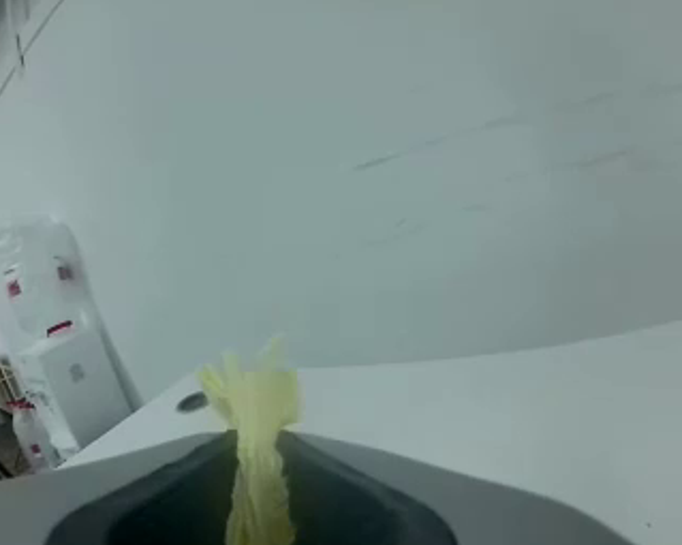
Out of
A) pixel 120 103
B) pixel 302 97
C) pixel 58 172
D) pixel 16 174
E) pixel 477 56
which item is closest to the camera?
pixel 477 56

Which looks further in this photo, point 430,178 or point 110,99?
point 110,99

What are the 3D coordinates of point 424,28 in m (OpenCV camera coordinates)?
(0.179, -0.461, 0.543)

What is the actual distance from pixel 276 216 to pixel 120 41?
76.7cm

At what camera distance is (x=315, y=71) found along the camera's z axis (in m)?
0.619

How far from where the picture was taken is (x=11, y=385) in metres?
1.448

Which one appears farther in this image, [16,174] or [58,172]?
[16,174]

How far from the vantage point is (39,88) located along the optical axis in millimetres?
846

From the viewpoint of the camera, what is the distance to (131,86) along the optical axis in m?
0.737

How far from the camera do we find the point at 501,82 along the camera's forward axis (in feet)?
1.759

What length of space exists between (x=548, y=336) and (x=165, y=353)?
1.055 meters

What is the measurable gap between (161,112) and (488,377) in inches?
36.75

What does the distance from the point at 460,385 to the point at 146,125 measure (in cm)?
95.7

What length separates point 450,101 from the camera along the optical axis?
0.570 m

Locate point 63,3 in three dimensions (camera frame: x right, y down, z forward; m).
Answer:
(-0.994, -1.059, 0.720)

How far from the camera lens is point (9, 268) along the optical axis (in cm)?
80.3

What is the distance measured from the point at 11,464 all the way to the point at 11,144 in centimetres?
229.5

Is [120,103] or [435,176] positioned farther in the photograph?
[120,103]

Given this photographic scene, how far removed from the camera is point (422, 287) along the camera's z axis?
26.41 inches

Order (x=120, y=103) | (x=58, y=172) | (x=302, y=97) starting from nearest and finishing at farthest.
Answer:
1. (x=302, y=97)
2. (x=120, y=103)
3. (x=58, y=172)

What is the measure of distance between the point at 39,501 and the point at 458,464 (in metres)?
0.302

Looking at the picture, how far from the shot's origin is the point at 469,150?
0.584 metres

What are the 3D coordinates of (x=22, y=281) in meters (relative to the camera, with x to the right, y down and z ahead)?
(-1.136, 0.034, 0.820)
